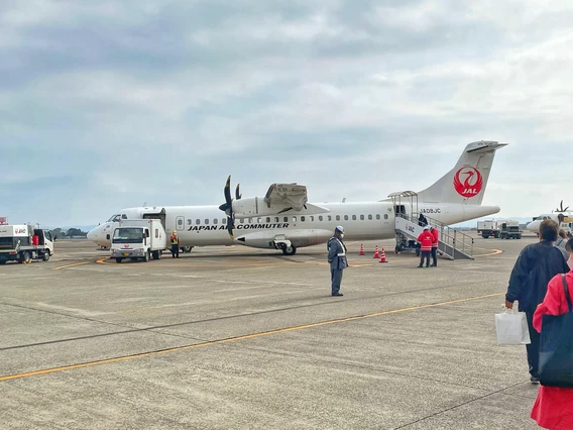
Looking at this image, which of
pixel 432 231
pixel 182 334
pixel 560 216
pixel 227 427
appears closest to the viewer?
pixel 227 427

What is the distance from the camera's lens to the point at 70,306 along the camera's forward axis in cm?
1310

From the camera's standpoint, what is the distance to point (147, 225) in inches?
1227

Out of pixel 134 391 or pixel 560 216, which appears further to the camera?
pixel 560 216

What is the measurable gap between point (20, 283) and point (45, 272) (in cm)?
505

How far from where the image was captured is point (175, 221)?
34.0 meters

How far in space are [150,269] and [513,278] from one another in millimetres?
20313

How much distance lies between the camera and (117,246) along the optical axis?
29.7 m

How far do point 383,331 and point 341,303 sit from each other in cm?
348

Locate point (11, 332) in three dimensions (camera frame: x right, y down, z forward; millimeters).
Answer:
(-4776, 2043, 9806)

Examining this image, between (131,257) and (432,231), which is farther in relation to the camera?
(131,257)

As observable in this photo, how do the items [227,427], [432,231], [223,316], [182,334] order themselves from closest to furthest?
[227,427] < [182,334] < [223,316] < [432,231]

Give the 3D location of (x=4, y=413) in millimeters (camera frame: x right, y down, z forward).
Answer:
(-2725, 1917, 5455)

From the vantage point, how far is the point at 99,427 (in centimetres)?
509

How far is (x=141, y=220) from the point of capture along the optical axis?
30727mm

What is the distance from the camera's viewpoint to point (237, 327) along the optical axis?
997 cm

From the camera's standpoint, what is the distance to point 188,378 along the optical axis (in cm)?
669

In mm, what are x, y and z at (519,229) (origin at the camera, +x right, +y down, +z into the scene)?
(26269, 1658, 62798)

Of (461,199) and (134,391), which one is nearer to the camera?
(134,391)

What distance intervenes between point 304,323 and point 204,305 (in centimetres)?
344

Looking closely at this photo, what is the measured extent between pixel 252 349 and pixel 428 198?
2834cm

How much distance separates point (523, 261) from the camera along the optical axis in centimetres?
620

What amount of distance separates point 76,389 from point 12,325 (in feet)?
16.6
